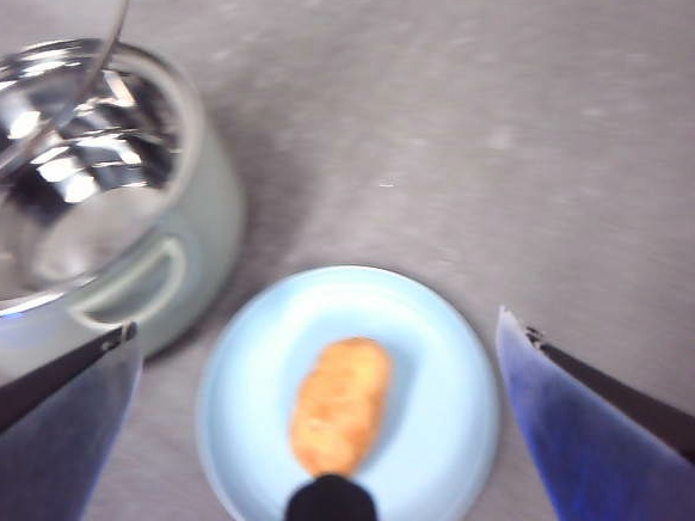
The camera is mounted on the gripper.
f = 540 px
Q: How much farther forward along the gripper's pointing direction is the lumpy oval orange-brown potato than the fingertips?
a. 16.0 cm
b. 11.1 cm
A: a
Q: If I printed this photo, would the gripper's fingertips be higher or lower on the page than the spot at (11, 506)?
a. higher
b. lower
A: a
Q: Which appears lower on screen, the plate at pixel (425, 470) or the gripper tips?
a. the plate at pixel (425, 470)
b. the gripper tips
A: a
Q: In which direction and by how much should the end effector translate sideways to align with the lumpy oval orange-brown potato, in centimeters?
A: 1.2 cm to the right.
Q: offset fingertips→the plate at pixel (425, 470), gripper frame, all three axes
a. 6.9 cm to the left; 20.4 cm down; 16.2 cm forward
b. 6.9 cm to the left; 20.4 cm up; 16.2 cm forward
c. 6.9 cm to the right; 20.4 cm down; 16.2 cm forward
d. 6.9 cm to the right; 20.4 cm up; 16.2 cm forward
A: c
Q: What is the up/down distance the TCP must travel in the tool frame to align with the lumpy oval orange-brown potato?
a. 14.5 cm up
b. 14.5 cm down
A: b
